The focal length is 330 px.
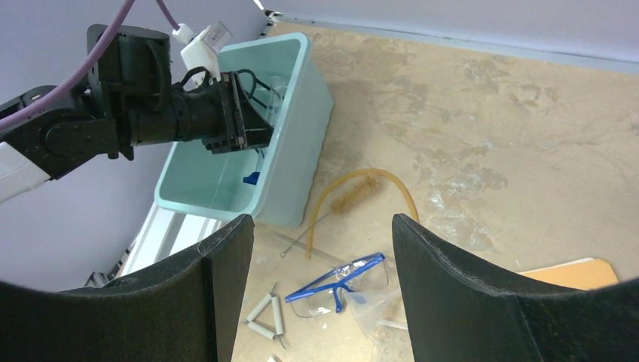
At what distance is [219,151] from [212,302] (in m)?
0.362

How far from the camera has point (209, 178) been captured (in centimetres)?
57.6

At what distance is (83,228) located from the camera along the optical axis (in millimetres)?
682

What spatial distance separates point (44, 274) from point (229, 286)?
30.99 inches

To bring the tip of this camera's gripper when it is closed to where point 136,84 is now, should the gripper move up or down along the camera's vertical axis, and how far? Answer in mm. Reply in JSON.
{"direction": "up", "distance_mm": 116}

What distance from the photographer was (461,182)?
0.441 meters

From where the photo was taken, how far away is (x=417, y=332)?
0.358 feet

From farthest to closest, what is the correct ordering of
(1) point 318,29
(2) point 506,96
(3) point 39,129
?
(1) point 318,29, (2) point 506,96, (3) point 39,129

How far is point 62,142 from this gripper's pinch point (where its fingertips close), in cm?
28.7

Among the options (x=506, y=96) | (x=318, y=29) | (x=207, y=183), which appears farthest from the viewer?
(x=318, y=29)

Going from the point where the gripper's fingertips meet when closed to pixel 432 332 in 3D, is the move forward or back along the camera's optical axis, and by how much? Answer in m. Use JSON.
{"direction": "back", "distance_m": 0.056}

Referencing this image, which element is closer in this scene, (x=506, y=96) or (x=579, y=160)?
(x=579, y=160)

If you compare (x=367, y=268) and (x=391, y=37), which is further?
(x=391, y=37)

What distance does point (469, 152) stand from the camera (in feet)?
1.476

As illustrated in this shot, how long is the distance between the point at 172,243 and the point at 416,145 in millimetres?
492

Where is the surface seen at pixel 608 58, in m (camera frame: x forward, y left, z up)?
(0.417, -0.365, 0.165)

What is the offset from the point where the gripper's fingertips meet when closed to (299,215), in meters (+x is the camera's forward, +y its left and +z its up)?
(0.363, 0.039, -0.030)

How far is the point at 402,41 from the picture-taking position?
22.47 inches

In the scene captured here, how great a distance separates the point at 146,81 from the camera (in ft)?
1.071

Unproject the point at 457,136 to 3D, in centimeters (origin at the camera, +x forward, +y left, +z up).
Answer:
(46.6, -18.8, 7.2)

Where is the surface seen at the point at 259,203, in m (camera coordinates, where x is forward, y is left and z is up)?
(0.400, 0.080, -0.020)

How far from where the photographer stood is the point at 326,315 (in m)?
0.463

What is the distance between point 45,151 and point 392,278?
0.404 m

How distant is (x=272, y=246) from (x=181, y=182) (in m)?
0.180

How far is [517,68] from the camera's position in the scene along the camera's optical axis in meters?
0.460

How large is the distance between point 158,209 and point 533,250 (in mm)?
674

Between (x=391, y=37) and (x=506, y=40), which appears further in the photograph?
(x=391, y=37)
